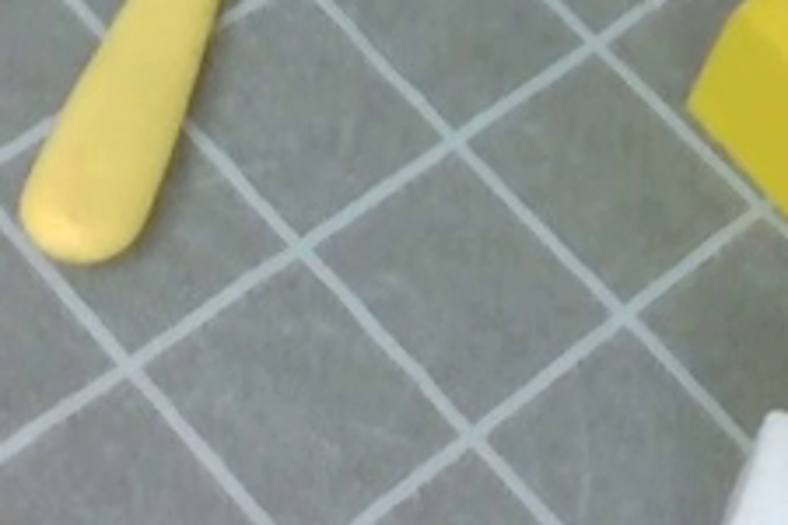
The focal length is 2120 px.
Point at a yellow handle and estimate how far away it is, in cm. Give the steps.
Pixel: (92, 183)
Opposite edges: (106, 31), (196, 70)
Size in pixels = sqrt((196 - 106)^2 + (70 - 31)^2) = 98 px
Real size: about 1.9 cm
Distance = focal length * real size / size in pixels = 2120 * 1.9 / 98 = 41.1 cm
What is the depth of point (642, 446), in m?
0.391
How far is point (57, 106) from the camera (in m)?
0.405
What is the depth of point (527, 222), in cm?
41.1
